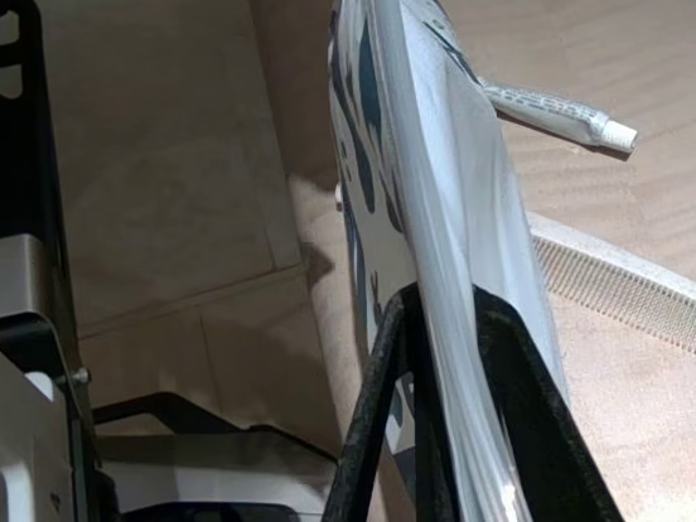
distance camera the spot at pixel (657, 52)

35.2 centimetres

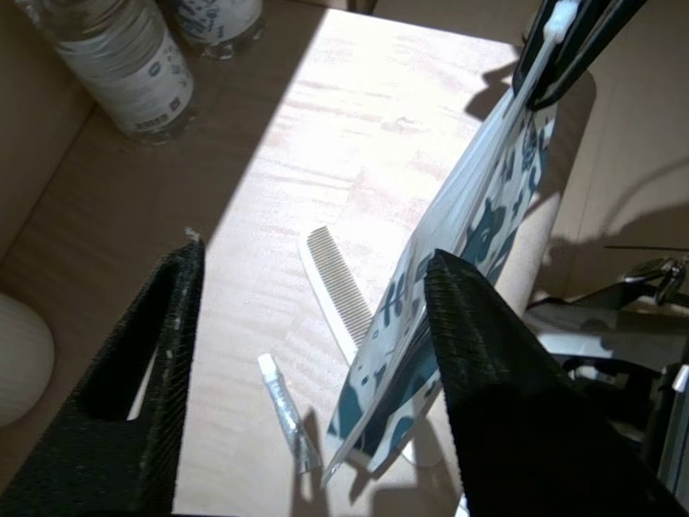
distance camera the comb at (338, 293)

35.0 centimetres

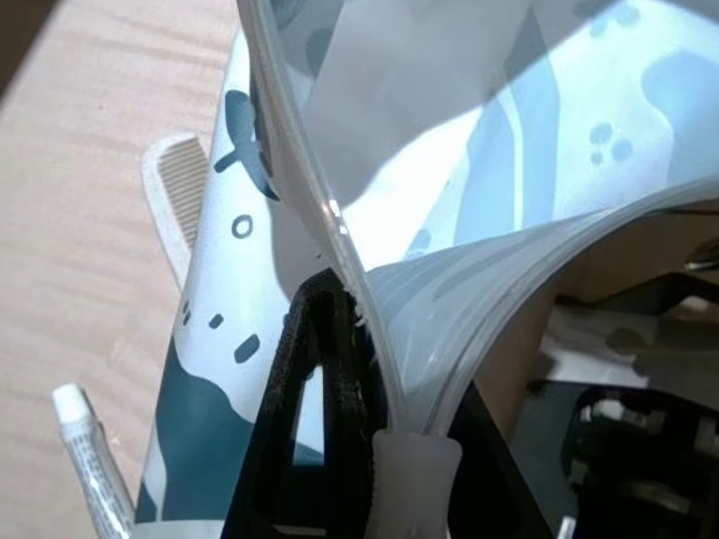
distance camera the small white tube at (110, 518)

23.0 centimetres

